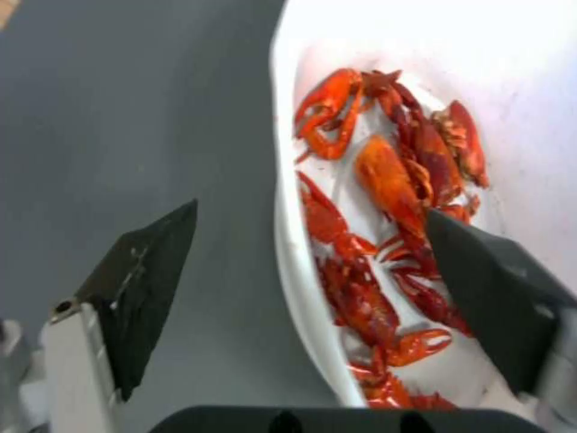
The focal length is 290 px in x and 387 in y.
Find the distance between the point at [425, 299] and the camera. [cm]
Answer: 18.6 cm
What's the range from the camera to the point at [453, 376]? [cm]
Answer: 19.2 cm
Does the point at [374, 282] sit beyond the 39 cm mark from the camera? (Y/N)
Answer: N
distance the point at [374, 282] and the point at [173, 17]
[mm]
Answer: 187 mm
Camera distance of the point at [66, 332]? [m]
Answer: 0.068 m
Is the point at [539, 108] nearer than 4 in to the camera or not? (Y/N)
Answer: N
